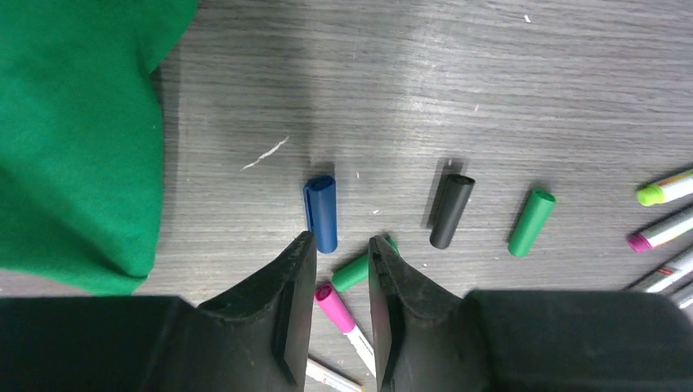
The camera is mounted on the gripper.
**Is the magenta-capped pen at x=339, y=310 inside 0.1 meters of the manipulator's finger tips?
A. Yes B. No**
A.

